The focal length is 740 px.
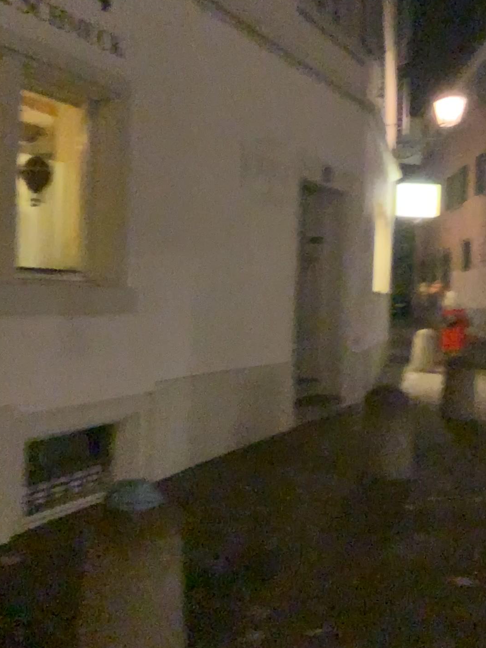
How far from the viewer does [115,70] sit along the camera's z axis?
4.55 meters

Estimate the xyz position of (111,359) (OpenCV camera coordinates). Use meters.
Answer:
(-0.84, 0.22, 4.79)

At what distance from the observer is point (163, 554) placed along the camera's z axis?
271 cm

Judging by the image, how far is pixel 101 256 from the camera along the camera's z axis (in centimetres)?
475

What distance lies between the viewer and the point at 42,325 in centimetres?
420

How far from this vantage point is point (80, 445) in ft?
15.4

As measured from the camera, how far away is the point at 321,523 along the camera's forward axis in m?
4.49

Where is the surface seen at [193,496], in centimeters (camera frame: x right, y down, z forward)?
(-32, 113, 494)

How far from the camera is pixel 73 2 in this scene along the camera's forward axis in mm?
4225

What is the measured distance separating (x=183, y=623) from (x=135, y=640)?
370 millimetres

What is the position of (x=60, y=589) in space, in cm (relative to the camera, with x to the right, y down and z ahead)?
(-84, 121, 350)

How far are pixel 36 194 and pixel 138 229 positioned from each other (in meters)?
0.70

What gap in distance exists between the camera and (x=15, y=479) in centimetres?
412

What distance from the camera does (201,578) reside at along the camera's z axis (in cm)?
371

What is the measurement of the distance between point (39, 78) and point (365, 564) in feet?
10.5
